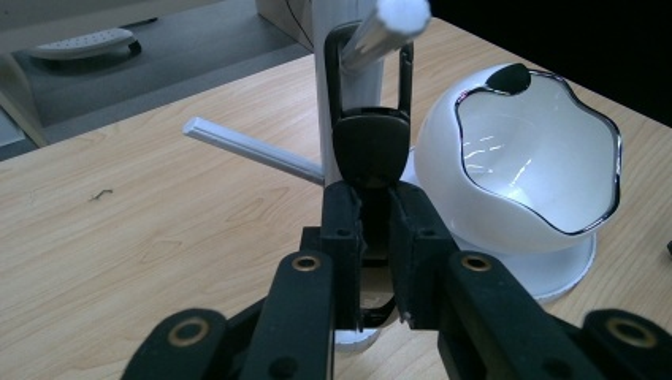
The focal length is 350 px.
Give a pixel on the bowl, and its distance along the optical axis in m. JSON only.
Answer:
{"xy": [538, 159], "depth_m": 0.272}

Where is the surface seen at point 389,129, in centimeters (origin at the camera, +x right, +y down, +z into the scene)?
(1.5, -1.7, 9.5)

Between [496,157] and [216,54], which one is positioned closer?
[496,157]

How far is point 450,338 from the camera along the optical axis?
0.243 ft

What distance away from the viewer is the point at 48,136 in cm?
121.4

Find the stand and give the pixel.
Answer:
(324, 64)

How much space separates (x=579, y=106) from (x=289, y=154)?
232 millimetres

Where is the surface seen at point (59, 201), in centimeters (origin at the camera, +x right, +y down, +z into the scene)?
(-24.0, 1.0, 29.6)

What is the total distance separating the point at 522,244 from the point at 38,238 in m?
0.356

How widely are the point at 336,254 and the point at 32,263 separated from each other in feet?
0.959

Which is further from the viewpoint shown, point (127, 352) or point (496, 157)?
point (496, 157)

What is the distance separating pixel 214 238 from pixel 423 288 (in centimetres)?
22.7

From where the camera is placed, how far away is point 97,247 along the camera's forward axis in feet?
0.876

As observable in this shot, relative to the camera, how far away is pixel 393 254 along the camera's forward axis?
3.87 inches

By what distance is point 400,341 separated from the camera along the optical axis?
0.225 m

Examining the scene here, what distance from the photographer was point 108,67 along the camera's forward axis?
151.4 centimetres

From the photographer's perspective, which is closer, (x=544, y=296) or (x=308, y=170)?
(x=308, y=170)

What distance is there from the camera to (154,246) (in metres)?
0.269

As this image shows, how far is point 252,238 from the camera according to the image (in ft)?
0.902
